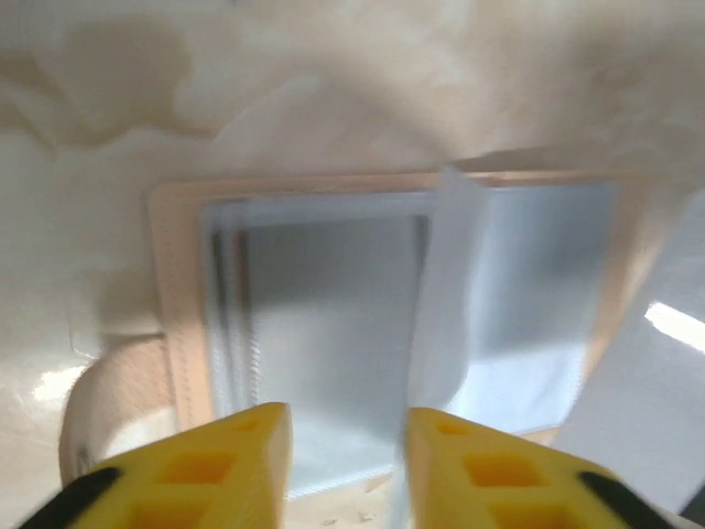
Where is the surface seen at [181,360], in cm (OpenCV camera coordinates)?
(-4.6, 2.6, 12.1)

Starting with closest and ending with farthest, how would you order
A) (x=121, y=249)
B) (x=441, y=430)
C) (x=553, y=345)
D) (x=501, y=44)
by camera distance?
(x=441, y=430) < (x=121, y=249) < (x=501, y=44) < (x=553, y=345)

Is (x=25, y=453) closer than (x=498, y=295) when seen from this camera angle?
Yes

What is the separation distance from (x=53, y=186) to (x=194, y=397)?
66mm

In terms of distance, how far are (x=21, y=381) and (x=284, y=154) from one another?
8.8 centimetres

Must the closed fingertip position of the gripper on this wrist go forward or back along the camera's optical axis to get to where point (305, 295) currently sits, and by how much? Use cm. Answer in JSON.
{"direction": "forward", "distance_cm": 3.6}

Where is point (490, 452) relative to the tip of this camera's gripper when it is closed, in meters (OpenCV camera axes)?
(0.023, -0.004, -0.024)

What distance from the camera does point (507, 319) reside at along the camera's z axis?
165 mm

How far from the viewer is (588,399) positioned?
197mm

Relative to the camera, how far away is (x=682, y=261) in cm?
19.6

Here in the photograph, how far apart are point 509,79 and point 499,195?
0.036 metres

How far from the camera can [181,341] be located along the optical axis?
11.9 cm

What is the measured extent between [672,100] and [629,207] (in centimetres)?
4.2

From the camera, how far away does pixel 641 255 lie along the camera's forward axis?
0.605ft

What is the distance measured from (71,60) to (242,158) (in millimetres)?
41

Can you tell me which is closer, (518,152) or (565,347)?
(518,152)

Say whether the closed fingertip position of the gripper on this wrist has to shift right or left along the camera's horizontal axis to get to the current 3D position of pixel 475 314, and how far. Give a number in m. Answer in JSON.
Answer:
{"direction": "right", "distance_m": 0.046}

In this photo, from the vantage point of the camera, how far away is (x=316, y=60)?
0.111 meters

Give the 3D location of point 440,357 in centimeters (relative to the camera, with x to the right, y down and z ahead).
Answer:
(3.4, 3.2, 15.6)

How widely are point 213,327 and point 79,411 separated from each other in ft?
0.131

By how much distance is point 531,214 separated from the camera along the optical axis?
154mm

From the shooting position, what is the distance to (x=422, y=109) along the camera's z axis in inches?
4.98

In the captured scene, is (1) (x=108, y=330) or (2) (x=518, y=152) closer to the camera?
(1) (x=108, y=330)

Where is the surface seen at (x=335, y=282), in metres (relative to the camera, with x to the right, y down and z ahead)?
(-0.003, 0.004, 0.132)

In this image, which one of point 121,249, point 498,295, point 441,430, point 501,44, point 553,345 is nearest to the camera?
point 441,430

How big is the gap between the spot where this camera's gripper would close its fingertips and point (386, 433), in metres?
0.071

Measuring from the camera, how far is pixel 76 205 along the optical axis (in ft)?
0.330
